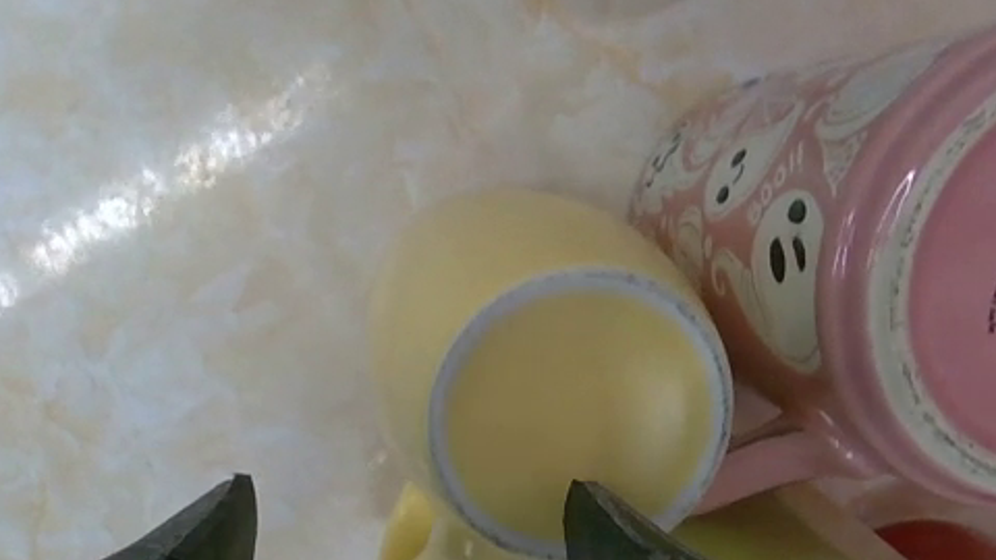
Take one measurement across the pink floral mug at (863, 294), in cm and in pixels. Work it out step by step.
Physical span ≈ 7.8 cm
Opposite edges: (862, 60), (865, 475)
Span in pixels = √((865 - 862)² + (475 - 60)²) = 415 px
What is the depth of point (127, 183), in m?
0.228
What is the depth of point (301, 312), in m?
0.240
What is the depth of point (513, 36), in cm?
22.4
